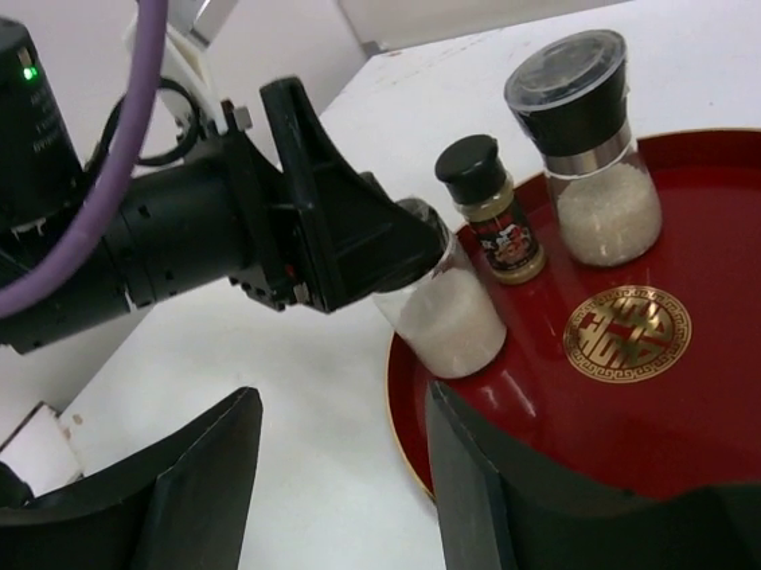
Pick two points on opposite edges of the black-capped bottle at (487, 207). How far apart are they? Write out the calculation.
True size ~ 11.0 cm
Opposite edges: (458, 141), (521, 283)
Size in the image = sqrt((521 - 458)**2 + (283 - 141)**2) = 155 px
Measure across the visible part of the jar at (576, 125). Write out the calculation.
True size ~ 13.9 cm
Opposite edges: (558, 40), (607, 265)
Size in the image = sqrt((607 - 558)**2 + (265 - 40)**2) = 230 px
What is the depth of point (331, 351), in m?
0.452
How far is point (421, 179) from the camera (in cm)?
53.5
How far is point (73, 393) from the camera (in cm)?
72.5
